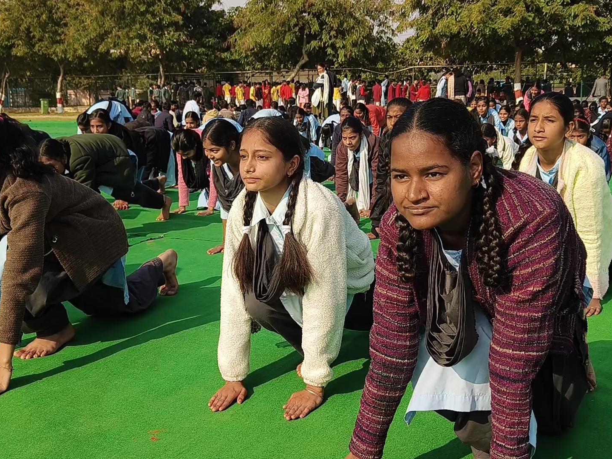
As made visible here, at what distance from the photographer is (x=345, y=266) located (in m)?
2.64

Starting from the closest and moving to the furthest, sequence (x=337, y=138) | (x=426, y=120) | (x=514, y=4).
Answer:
(x=426, y=120) < (x=337, y=138) < (x=514, y=4)

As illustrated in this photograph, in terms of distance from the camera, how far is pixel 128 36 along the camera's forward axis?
31769mm

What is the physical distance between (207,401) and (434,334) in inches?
48.6

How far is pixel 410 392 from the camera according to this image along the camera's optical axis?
282cm

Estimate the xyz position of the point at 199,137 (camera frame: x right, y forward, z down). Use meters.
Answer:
(-0.98, 6.08, -0.85)

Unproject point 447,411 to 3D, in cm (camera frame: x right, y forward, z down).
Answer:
(45, 210, 58)

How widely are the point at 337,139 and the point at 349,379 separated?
22.0ft

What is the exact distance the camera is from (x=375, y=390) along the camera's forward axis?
1.97 meters

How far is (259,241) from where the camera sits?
8.63ft

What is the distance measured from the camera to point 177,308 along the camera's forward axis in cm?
397

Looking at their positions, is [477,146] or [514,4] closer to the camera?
[477,146]

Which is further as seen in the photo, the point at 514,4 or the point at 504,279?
the point at 514,4

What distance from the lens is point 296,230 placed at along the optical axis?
8.39 ft

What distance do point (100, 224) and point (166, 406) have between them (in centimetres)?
105

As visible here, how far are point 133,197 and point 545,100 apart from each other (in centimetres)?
426

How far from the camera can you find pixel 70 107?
3412 cm

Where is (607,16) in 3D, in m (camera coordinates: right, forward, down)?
(11.73, 25.66, -8.28)

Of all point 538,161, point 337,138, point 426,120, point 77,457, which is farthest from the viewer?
point 337,138

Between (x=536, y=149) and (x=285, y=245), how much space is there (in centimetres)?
181

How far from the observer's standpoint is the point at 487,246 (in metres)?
1.70

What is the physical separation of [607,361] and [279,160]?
1.78 metres

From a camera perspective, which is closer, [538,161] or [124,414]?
[124,414]
